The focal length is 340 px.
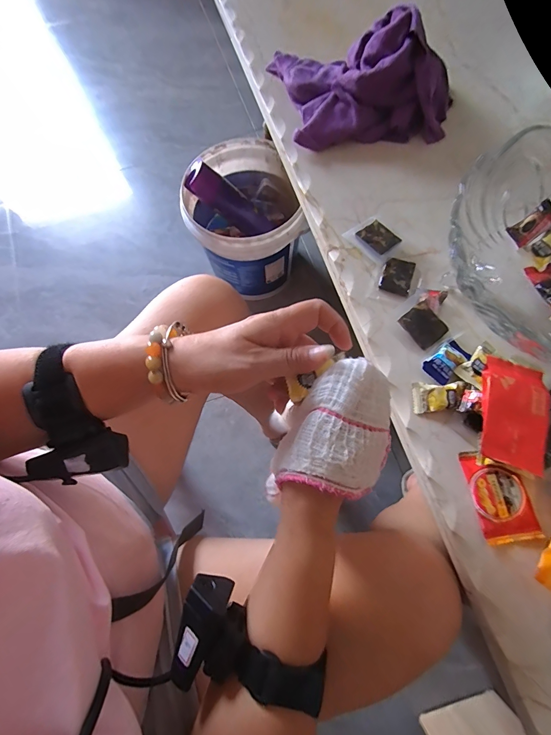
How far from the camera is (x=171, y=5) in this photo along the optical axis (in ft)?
3.880

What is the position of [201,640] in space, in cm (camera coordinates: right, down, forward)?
(-5.0, 18.4, 22.6)

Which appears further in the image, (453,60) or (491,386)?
(453,60)

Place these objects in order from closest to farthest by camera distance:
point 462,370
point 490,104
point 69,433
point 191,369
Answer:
1. point 191,369
2. point 69,433
3. point 462,370
4. point 490,104

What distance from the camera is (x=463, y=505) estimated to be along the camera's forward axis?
317mm

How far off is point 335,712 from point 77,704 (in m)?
0.210

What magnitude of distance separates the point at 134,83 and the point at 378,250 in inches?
47.70

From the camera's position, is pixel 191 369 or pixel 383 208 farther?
pixel 383 208

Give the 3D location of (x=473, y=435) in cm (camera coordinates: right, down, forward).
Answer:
(18.8, 6.5, 32.9)

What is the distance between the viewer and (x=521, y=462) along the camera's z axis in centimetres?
29.5

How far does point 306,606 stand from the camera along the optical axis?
0.757 ft

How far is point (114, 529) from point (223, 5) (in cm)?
73.5

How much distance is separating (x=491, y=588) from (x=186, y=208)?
776 millimetres

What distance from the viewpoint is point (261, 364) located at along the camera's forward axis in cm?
23.0

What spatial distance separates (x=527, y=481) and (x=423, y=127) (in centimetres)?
42.2

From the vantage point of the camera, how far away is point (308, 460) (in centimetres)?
22.9

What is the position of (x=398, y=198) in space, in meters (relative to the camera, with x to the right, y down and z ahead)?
(0.147, -0.202, 0.419)

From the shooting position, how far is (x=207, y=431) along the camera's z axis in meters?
0.786

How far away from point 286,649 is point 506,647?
19.6 cm

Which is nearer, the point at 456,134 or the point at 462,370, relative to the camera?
the point at 462,370

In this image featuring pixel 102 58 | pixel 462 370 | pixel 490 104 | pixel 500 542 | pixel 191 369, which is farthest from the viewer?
pixel 102 58

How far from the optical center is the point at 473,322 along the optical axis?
0.369m

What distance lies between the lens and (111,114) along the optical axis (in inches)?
42.83
